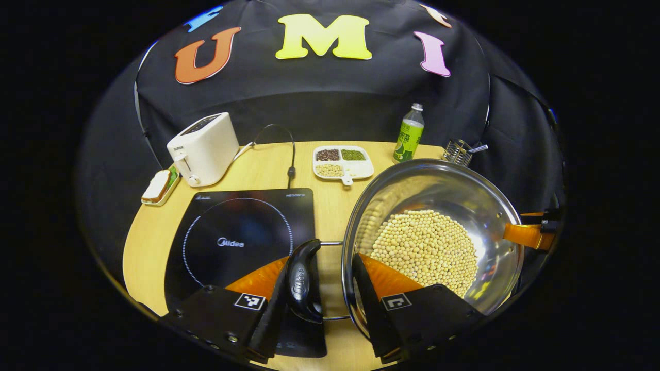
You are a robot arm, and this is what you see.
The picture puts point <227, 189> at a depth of 35 centimetres.
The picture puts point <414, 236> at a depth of 18 centimetres.
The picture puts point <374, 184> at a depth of 15 centimetres.
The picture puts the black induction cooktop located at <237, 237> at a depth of 22 centimetres.
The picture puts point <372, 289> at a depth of 8 centimetres.
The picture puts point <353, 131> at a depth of 59 centimetres.
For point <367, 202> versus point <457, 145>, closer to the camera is point <367, 202>.
